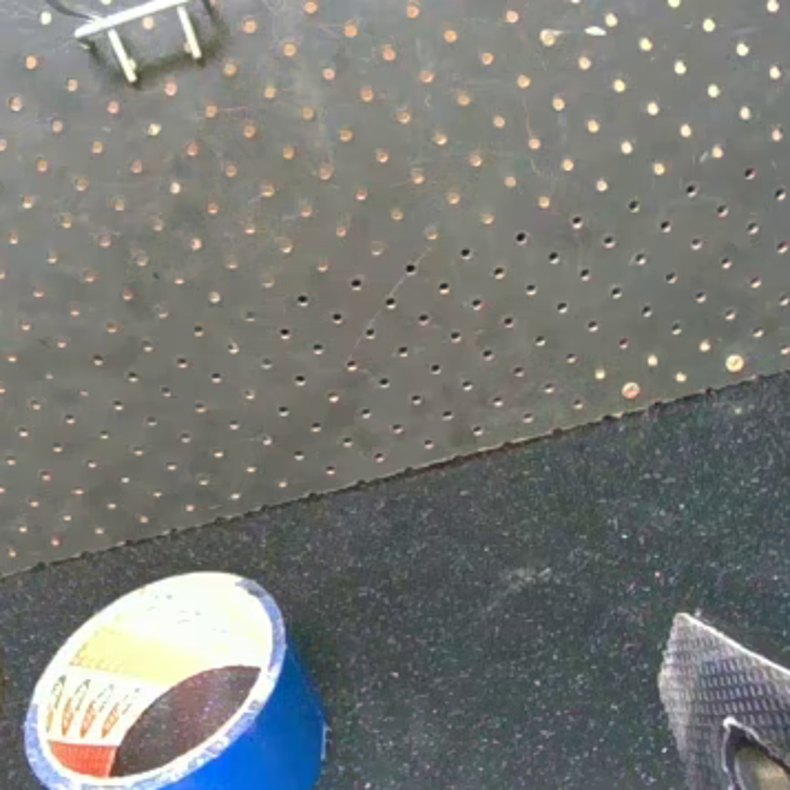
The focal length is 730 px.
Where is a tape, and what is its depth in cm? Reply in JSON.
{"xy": [175, 711], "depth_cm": 28.7}
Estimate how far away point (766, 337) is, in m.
0.34
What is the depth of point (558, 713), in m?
0.24
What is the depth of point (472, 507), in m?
0.34
